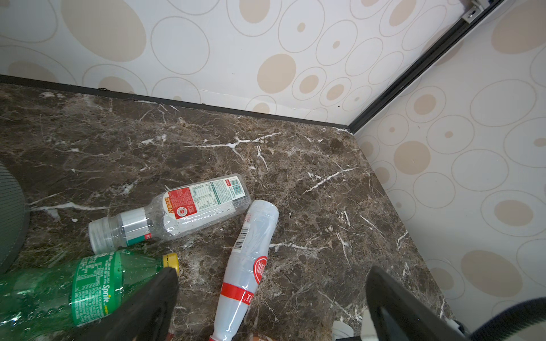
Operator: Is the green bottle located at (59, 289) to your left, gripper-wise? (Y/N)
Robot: Y
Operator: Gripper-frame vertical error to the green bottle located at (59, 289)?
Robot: down: 8.5cm
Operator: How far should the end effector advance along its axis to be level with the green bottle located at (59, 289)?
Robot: 4.9cm
